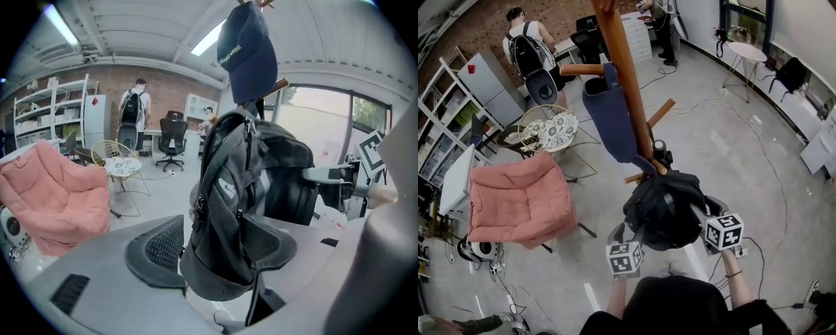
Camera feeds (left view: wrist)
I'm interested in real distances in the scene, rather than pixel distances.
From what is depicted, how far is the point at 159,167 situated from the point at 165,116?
1630 millimetres

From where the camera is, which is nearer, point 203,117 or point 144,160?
point 144,160

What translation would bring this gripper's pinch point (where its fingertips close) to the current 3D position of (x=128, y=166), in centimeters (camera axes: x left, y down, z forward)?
(88.1, -5.9, 76.8)

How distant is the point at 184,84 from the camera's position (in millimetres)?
2430

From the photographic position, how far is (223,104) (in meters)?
3.24

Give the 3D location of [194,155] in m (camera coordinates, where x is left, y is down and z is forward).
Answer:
(0.492, -0.329, 2.899)

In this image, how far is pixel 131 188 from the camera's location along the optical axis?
122.2cm

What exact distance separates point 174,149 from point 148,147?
1343 mm

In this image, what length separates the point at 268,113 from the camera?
7.408ft

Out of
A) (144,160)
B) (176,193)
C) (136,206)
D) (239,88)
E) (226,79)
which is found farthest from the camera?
(226,79)

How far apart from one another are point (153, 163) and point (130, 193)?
1.12 m

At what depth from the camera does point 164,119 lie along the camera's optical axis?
156.0 centimetres

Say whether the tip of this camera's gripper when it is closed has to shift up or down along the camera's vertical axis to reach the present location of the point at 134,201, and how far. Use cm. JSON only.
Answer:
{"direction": "down", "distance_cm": 36.9}

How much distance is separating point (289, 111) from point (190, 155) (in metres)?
2.86

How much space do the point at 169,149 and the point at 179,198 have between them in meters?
1.01

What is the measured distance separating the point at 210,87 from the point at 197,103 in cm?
94.5

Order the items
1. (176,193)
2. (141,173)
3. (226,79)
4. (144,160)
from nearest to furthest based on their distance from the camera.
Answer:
1. (176,193)
2. (141,173)
3. (144,160)
4. (226,79)

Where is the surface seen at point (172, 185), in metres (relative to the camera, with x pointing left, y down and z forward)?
(0.642, 0.305, 1.559)

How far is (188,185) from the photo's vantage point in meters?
1.67

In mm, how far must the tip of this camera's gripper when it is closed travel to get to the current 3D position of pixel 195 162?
2673

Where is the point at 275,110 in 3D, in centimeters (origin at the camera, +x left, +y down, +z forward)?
(-163.8, -143.1, 205.5)

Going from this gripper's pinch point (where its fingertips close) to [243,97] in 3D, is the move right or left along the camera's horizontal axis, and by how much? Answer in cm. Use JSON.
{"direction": "right", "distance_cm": 6.2}

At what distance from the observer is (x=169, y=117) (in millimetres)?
1591

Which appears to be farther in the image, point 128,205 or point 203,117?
point 203,117

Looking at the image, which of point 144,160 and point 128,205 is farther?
point 144,160

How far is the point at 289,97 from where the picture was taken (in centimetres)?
172.7

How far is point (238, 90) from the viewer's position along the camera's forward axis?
0.586 ft
